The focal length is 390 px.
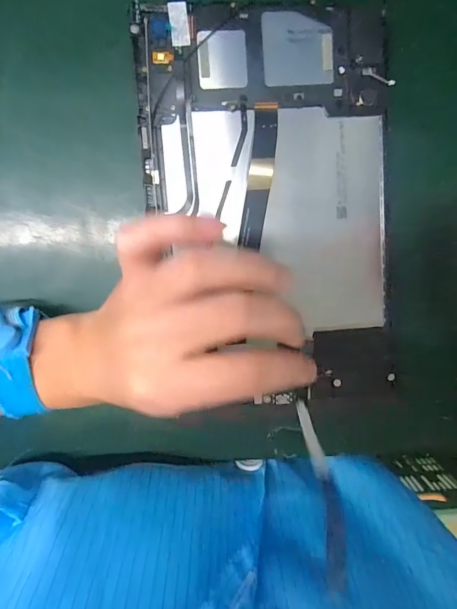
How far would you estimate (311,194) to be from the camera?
23.9 centimetres

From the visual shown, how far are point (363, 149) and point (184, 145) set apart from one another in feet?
0.360

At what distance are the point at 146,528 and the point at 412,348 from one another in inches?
7.86

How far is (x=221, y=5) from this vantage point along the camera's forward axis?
0.217 meters

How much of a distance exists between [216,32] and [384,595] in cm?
32.3

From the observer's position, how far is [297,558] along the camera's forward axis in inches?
8.32

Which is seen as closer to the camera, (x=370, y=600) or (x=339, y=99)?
(x=370, y=600)

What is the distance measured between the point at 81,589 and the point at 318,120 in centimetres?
27.4

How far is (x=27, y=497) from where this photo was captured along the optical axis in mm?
213

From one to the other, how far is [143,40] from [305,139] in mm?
109

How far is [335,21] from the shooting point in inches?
8.91

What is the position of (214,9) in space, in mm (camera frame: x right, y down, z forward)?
(-8, -169, 217)

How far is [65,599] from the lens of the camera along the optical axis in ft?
0.563

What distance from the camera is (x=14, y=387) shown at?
0.645 ft

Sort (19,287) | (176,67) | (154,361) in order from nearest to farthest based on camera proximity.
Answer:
(154,361), (176,67), (19,287)

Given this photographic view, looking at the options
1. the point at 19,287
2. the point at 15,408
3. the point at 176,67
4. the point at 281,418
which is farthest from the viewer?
the point at 281,418

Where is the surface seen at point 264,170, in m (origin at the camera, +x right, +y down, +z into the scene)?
(0.021, -0.079, 0.226)

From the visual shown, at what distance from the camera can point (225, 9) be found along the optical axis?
0.714 feet

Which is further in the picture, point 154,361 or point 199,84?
point 199,84

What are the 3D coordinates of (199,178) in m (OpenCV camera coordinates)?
(-0.018, -0.076, 0.232)

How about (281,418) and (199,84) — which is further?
(281,418)

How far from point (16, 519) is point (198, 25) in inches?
11.21

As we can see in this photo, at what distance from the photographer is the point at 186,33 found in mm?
218
